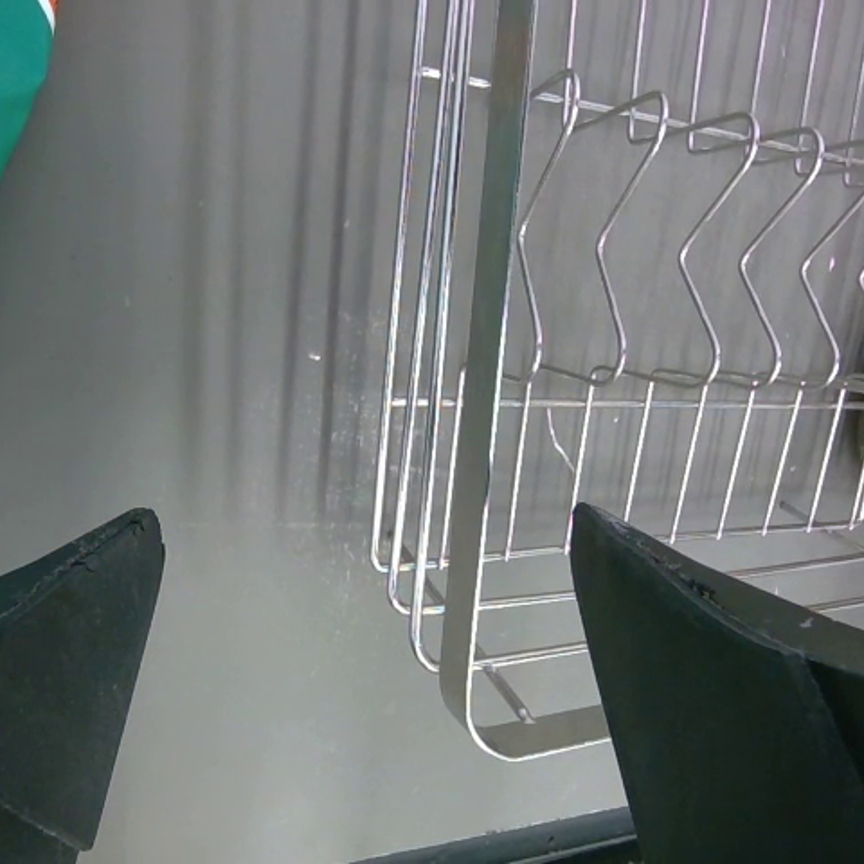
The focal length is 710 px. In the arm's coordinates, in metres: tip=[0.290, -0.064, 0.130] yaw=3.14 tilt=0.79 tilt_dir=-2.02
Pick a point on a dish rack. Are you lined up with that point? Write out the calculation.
Dish rack: at (490, 360)
Spot straight below the gripper: (239, 434)
Error right in the image ≈ 0.036 m
Error up in the image ≈ 0.032 m
Image right, in the arm's axes = (cos(yaw), sin(yaw)) = (cos(3.14), sin(3.14)) = (-1.000, 0.002)
Image up, in the arm's axes = (-sin(yaw), cos(yaw)) = (-0.002, -1.000)
Move = error right × image right + error up × image up = 0.036 × (-1.000, 0.002) + 0.032 × (-0.002, -1.000) = (-0.036, -0.032) m
New position = tip + move = (0.290, -0.064) + (-0.036, -0.032) = (0.254, -0.096) m
Distance to move = √((-0.036)² + (-0.032)²) = 0.048 m
Lined up (within 0.02 m)? 0.048 ≥ 0.02, so no
